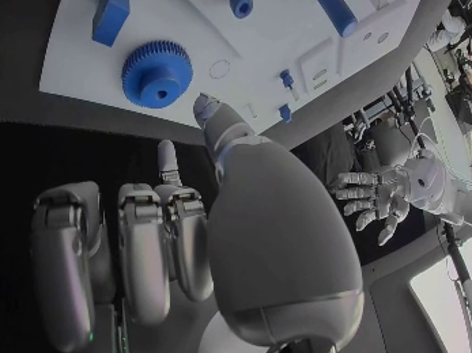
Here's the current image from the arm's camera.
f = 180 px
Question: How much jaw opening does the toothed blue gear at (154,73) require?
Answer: 5.5 centimeters.

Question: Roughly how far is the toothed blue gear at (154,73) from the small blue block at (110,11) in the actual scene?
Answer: 5.9 centimeters.

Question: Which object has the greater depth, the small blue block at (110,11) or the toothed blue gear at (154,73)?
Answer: The toothed blue gear.

